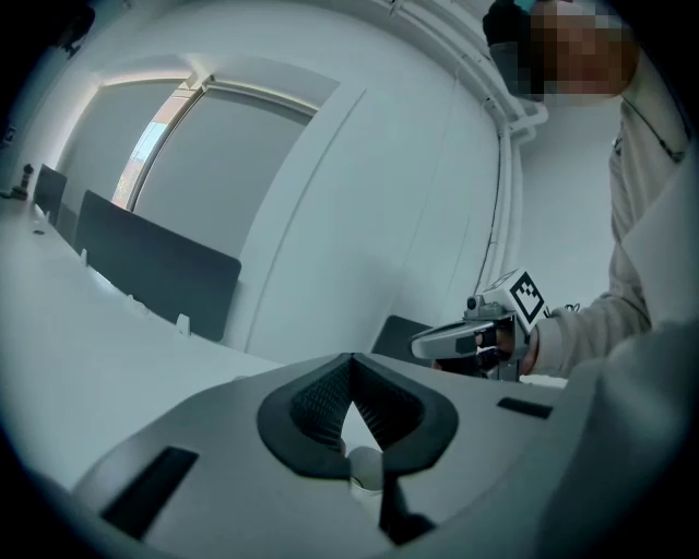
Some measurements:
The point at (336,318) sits 52.0 centimetres from the camera.
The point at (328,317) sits 51.0 centimetres from the camera.
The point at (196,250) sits 31.6 centimetres from the camera.
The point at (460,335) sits 16.6 centimetres from the camera.
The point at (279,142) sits 55.8 centimetres from the camera.
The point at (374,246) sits 53.8 centimetres from the camera.
